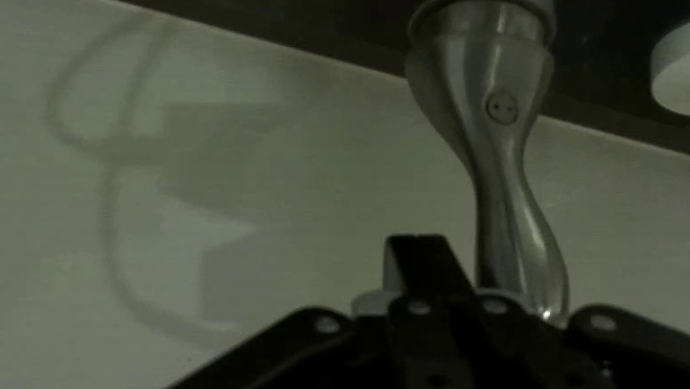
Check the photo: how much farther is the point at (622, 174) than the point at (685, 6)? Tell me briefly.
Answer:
67 millimetres behind.
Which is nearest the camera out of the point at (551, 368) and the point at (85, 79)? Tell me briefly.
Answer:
The point at (551, 368), I think.
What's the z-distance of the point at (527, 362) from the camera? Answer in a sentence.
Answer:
It's about 103 millimetres away.
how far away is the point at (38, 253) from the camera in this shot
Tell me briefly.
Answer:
273 millimetres, roughly.
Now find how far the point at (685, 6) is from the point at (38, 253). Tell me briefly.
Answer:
296 millimetres
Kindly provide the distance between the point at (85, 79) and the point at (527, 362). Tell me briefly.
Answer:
Close to 256 millimetres.
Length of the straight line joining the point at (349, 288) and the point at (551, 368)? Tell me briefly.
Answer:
Estimated: 206 millimetres.
